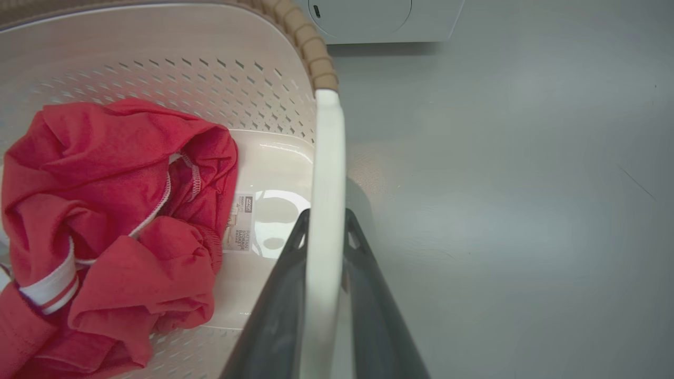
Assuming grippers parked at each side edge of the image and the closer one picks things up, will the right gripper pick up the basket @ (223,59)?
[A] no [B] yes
[A]
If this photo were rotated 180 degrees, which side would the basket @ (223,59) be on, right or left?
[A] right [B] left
[A]
